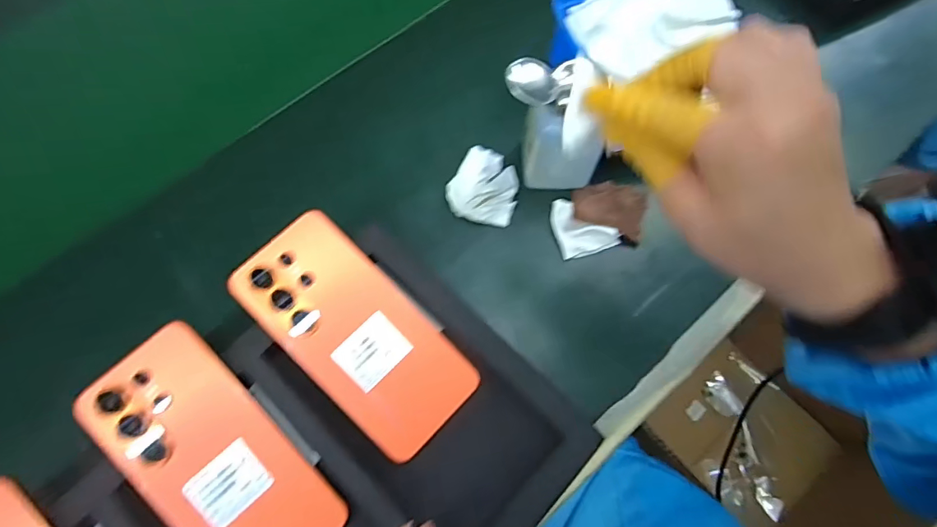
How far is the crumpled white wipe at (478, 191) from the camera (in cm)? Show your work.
Opposite edges: (494, 150), (471, 221)
Actual span across the line of sight: about 6.1 cm
Apparent span = sqrt((494 - 471)^2 + (221 - 150)^2) = 75 px
Focal length: about 470 px
Depth = focal length * actual span / apparent span = 470 * 6.1 / 75 = 38.2 cm
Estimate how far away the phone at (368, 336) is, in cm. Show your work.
Opposite edges: (267, 242), (444, 424)
Actual span across the line of sight: about 17.0 cm
Apparent span = sqrt((444 - 267)^2 + (424 - 242)^2) = 254 px
Depth = focal length * actual span / apparent span = 470 * 17.0 / 254 = 31.5 cm
